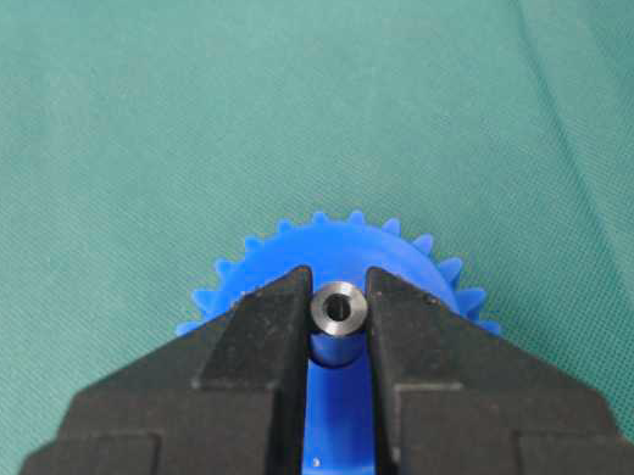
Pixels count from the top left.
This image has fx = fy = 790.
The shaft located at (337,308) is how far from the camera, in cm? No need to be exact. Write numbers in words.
sixteen centimetres
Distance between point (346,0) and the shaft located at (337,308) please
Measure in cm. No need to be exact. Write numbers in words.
fifteen centimetres
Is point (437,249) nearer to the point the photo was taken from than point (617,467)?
no
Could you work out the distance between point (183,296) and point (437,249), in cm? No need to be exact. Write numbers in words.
eight centimetres
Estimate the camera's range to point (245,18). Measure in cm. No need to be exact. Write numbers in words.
twenty-eight centimetres
